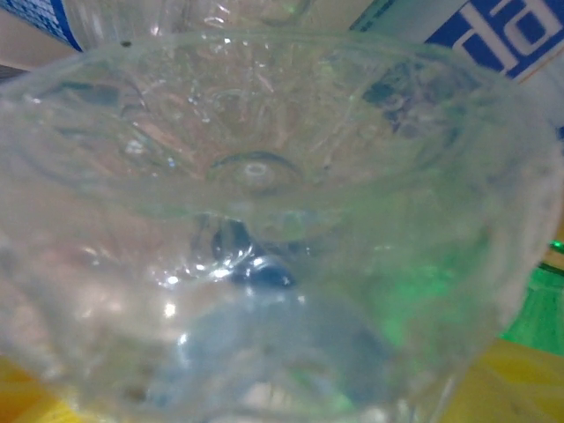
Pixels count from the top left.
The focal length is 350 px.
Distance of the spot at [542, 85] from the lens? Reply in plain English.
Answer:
The camera is separated from the spot at [542, 85] by 0.061 metres.
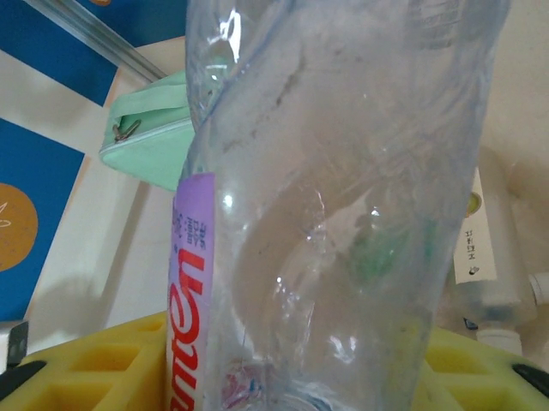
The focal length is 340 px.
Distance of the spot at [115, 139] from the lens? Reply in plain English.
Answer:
The camera is separated from the spot at [115, 139] by 0.463 metres.
